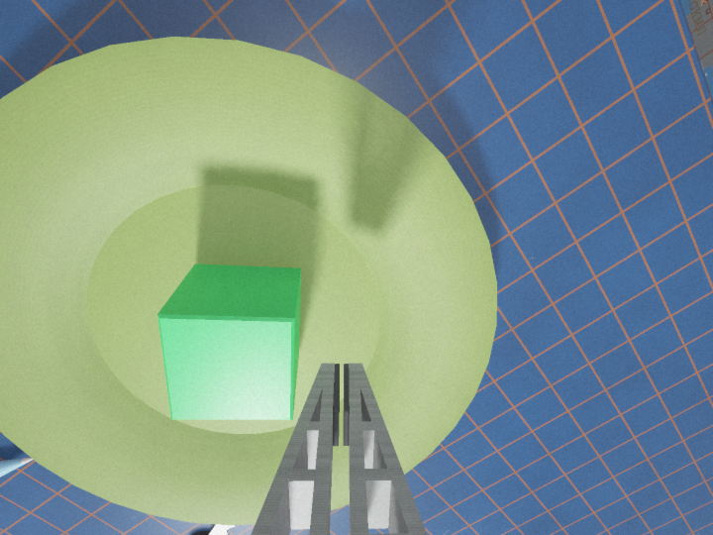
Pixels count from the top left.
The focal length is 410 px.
Give me the range from the camera to the cube at (233, 343). Use a full sentence. Answer: Measured from the camera, the cube at (233, 343) is 0.108 m away.
Estimate the camera's range to the plate at (226, 190). Use a full sentence. Answer: Measured from the camera, the plate at (226, 190) is 0.127 m away.
How far is the spot at (100, 278) from where the picture was taken? Use a full sentence. Answer: The z-distance from the camera to the spot at (100, 278) is 0.135 m.
closer one? the spot at (579, 21) / the spot at (69, 372)
Use a full sentence. Answer: Of the spot at (579, 21) and the spot at (69, 372), the lower depth value goes to the spot at (579, 21).
